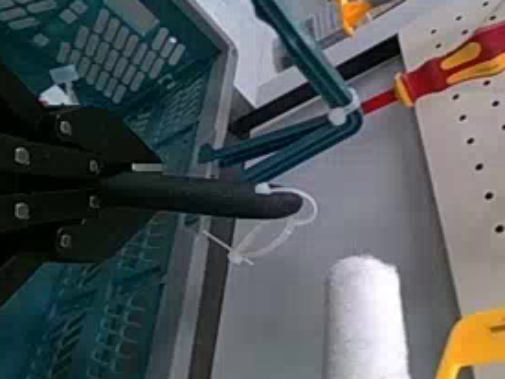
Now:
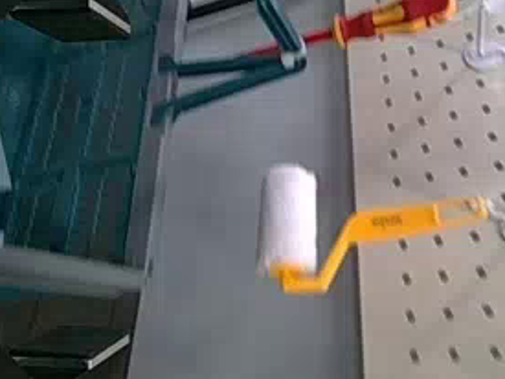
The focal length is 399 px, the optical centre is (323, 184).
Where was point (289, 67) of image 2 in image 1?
[339, 125]
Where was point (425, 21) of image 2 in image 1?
out of view
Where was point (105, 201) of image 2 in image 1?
[131, 324]
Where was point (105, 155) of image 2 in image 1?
[137, 266]
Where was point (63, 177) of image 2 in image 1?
[94, 297]
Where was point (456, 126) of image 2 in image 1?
out of view
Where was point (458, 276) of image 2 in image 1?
out of view
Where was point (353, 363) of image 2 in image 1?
out of view
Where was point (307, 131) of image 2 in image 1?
[383, 217]
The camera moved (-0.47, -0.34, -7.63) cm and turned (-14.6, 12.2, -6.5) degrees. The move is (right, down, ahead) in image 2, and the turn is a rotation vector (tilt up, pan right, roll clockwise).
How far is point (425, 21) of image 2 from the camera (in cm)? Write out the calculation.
Same point in image 1: out of view, so can't triangulate
Estimated depth ≈ 31.8 cm
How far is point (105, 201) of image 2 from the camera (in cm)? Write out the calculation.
Same point in image 1: (131, 324)
Lens distortion: small
Corrected for the turn = (131, 324) rotated by (14.6, -12.2, 6.5) degrees = (16, 199)
Parallax in x = 16 − 105 = -89 px
Pixels from centre = 16 − 323 = -307 px
Depth = (focal length × move right − pixels from centre × move ahead) ÷ parallax = (399 × (-0.47) − (-307) × (-7.63)) ÷ (-89) = (-187.53 − 2342.41) ÷ (-89) = -2529.94 ÷ (-89) = 28.4 cm
